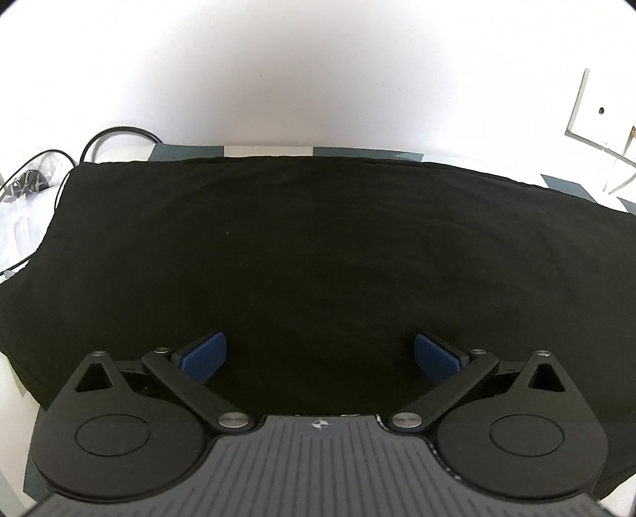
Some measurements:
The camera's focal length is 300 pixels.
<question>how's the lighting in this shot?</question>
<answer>bright, with a soft shadow on the wall</answer>
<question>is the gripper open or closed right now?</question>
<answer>it's open</answer>
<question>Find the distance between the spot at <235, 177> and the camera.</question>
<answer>22.7 cm</answer>
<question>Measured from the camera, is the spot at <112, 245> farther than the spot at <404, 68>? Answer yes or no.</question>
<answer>No</answer>
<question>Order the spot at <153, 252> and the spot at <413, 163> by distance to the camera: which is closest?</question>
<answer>The spot at <153, 252></answer>
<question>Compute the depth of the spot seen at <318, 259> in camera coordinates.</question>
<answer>18.5 cm</answer>
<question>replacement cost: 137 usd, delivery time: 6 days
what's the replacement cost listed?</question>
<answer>the replacement cost is listed as 137 usd.</answer>
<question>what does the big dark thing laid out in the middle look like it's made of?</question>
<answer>fabric</answer>
